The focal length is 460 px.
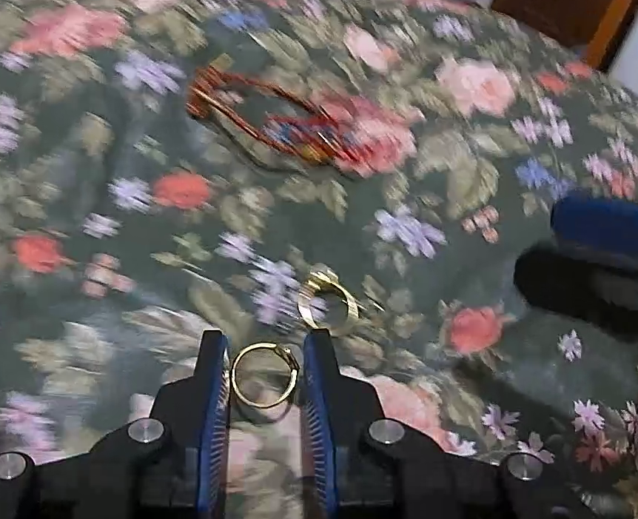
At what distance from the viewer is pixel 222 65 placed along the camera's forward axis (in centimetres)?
20.3

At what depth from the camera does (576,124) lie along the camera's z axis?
188 mm

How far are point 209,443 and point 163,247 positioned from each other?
92 mm

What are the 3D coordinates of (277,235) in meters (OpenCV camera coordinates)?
(-0.016, -0.009, 0.172)

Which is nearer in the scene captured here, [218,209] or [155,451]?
[155,451]

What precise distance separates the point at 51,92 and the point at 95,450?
0.164 m

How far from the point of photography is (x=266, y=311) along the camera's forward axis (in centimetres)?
15.0

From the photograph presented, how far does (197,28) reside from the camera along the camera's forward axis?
210mm

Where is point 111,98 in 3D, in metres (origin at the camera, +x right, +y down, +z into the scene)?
(-0.089, -0.069, 0.173)

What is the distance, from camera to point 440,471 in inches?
2.78

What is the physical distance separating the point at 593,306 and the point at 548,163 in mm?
107

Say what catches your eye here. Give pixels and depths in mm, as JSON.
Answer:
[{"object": "floral bedspread", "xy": [89, 109], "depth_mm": 168}]

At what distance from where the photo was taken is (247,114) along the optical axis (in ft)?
0.656

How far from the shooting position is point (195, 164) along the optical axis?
0.182 meters

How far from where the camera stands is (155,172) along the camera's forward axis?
0.173 m

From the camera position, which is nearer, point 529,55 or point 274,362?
point 274,362

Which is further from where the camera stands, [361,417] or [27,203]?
[27,203]

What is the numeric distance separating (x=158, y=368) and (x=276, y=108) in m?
0.135
